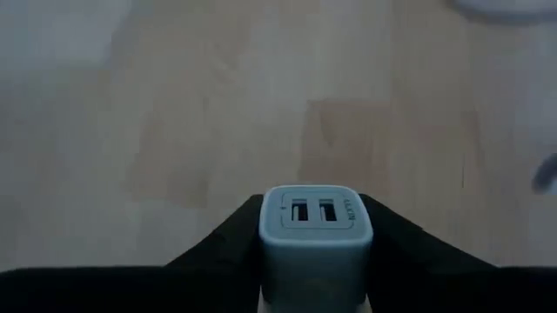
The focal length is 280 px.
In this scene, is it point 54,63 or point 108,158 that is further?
point 54,63

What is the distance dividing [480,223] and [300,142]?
3.47 inches

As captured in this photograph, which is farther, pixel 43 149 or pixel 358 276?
pixel 43 149

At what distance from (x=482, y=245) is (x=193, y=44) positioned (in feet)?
0.588

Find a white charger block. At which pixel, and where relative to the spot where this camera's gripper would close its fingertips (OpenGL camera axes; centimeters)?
(315, 239), offset (-0.2, -0.2, 3.9)

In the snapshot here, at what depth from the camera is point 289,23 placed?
167mm

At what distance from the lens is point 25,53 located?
0.170m

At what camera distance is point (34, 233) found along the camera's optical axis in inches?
5.18

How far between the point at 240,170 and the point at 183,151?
32 mm

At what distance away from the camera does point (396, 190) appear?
12.9cm

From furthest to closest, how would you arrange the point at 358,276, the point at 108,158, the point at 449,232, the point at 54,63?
the point at 54,63 > the point at 108,158 > the point at 449,232 > the point at 358,276

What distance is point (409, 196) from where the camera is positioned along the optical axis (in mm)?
128

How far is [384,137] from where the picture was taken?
0.139 metres

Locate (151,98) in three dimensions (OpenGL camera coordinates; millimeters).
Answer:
(-71, 33, -154)

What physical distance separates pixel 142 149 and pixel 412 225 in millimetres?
129

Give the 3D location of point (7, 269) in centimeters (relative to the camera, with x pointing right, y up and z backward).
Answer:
(-12.4, -5.1, -12.6)

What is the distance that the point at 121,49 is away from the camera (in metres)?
0.167

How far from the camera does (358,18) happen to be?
0.543ft
